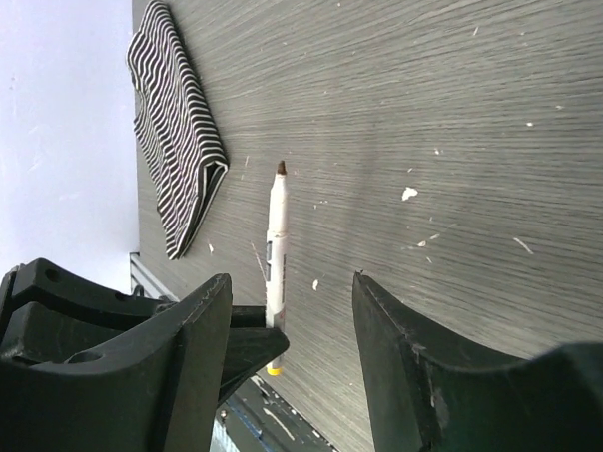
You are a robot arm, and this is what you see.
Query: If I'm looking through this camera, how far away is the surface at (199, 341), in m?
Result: 0.099 meters, roughly.
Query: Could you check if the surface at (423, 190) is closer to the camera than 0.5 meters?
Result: Yes
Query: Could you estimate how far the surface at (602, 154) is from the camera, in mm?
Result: Somewhere near 143 millimeters.
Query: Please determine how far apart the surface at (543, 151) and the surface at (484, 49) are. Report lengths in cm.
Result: Around 5.4 centimeters, point to point.
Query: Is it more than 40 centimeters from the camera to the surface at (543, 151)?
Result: No
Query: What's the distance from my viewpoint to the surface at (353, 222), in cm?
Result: Approximately 25.1 centimeters.
